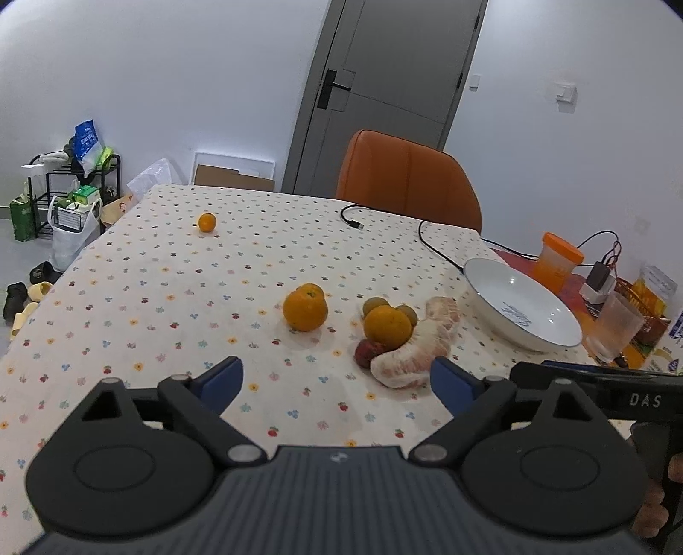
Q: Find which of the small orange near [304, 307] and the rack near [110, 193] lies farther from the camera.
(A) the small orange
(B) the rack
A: B
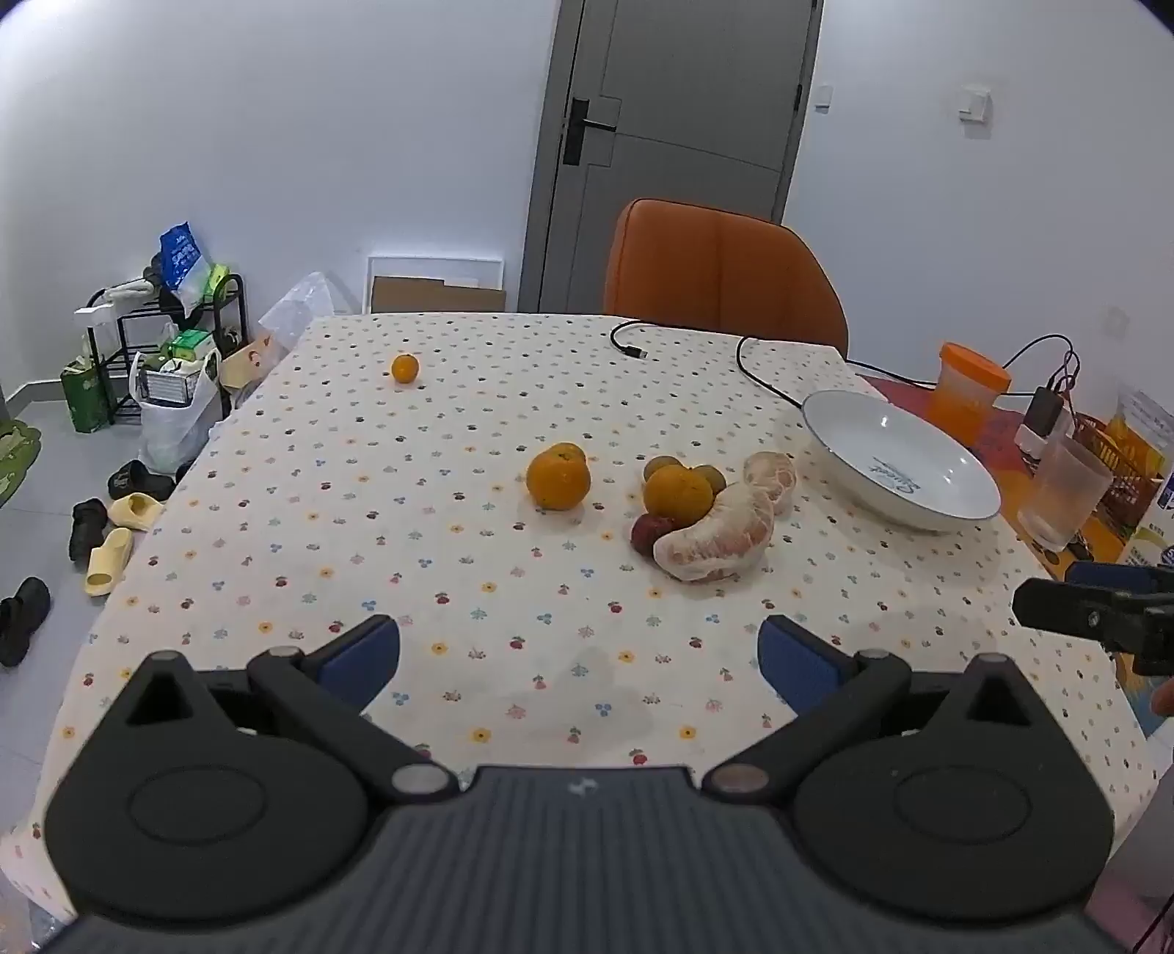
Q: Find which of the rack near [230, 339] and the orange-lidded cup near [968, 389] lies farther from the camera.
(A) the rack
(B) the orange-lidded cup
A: A
